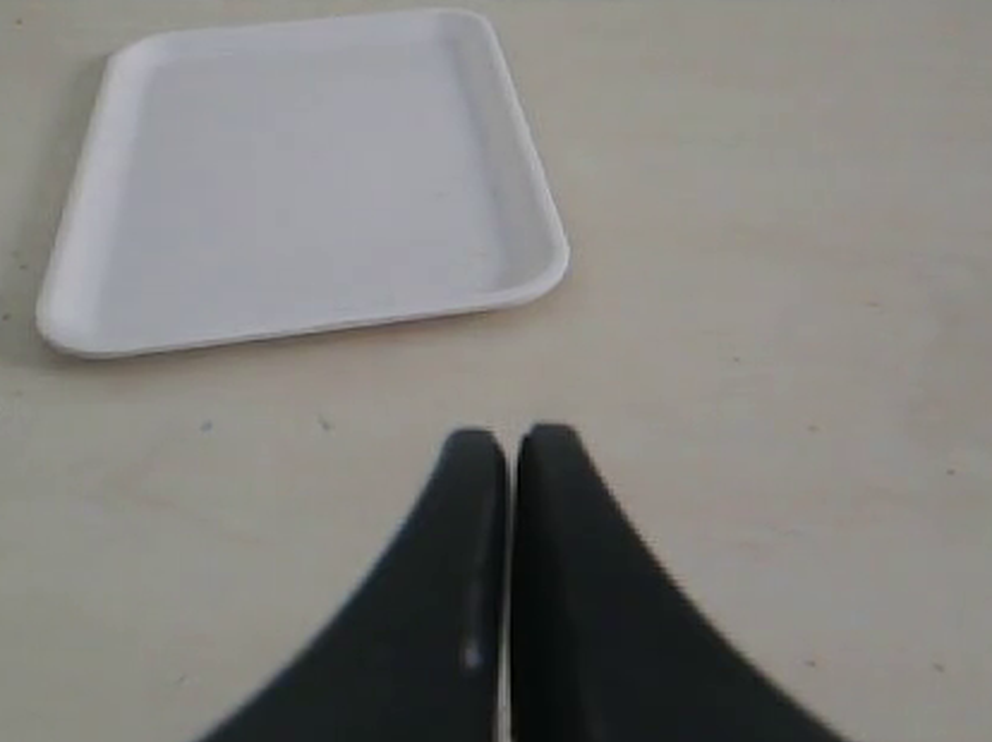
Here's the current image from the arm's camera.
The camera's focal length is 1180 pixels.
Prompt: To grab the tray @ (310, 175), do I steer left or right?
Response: Left.

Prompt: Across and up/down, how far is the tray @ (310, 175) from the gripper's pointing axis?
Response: 8.7 centimetres to the left, 10.1 centimetres down.

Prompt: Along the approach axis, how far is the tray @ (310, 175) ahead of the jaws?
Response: About 39.0 centimetres.

